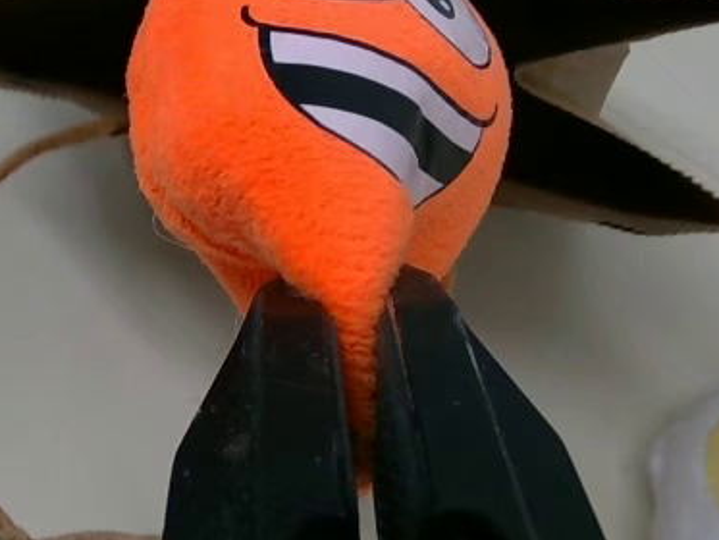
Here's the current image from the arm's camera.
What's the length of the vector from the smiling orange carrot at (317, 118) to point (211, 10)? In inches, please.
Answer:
1.1
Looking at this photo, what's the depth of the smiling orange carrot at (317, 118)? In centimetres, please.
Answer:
9.4
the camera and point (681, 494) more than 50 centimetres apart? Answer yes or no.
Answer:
no
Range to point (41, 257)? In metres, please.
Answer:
0.247
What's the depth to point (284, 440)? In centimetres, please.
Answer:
6.5
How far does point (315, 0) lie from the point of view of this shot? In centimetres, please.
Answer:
10.6
